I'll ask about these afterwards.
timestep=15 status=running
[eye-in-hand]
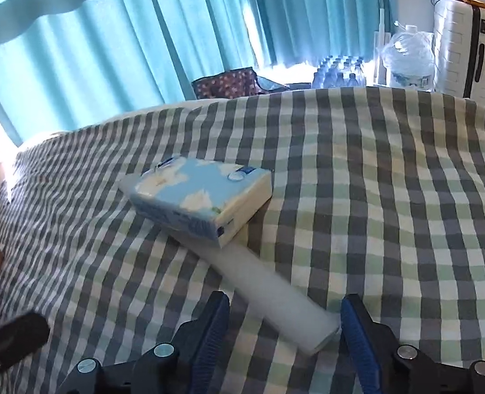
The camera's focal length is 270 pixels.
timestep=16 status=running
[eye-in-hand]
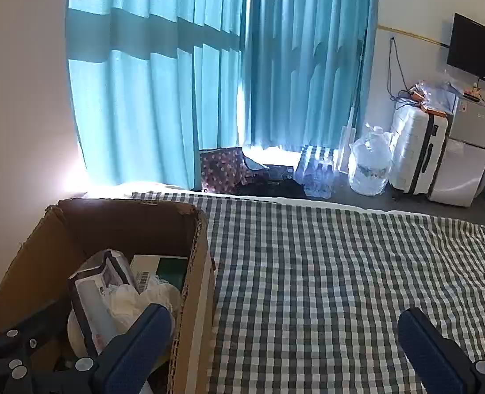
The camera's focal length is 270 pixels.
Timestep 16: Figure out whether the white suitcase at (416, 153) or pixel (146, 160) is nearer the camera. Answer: pixel (146, 160)
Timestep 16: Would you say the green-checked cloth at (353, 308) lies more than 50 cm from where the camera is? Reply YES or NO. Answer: NO.
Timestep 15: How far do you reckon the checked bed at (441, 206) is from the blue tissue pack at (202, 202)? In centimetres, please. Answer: 12.8
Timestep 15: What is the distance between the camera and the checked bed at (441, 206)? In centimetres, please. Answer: 12.1
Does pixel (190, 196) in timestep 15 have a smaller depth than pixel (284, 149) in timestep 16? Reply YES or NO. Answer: YES.
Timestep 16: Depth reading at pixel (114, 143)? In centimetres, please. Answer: 83.7
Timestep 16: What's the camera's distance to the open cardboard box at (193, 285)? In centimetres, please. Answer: 23.9
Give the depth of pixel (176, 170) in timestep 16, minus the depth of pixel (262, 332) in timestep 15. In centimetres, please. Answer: 106.3
